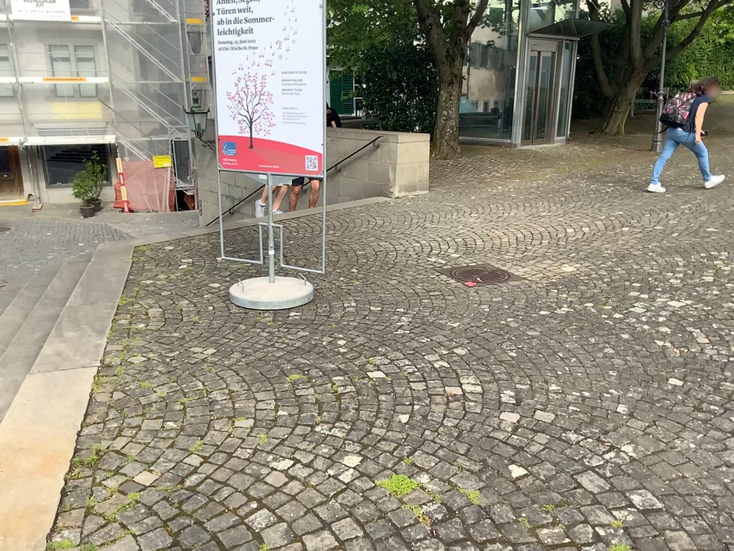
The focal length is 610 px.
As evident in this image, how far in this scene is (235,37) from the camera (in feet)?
14.2

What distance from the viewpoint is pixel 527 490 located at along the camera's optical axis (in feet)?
7.72

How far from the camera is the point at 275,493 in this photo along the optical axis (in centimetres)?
231

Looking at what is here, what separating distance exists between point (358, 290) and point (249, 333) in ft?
3.77

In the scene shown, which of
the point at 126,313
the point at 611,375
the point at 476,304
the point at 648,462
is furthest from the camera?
the point at 476,304

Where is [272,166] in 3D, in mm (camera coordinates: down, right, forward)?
(-791, -641, 4410)

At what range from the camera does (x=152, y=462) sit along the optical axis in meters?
2.49

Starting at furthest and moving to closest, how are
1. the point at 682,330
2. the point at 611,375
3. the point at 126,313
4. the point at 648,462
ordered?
the point at 126,313 → the point at 682,330 → the point at 611,375 → the point at 648,462

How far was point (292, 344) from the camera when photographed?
3742mm

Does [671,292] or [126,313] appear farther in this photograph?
[671,292]

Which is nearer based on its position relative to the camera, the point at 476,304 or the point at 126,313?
the point at 126,313

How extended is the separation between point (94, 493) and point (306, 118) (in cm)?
280

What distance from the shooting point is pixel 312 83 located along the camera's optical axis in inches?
164

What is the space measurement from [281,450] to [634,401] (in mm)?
1763

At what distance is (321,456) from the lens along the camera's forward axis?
256 centimetres

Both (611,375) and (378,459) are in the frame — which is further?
(611,375)

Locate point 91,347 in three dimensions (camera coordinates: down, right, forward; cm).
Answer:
(42, -159, 360)

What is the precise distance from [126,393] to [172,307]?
1.35 m

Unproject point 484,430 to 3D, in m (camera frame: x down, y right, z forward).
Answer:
(0.71, 0.57, 2.79)

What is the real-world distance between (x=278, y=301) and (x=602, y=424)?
241cm

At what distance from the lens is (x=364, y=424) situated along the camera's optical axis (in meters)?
2.81

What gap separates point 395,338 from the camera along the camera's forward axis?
3855 millimetres

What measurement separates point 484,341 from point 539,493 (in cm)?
155
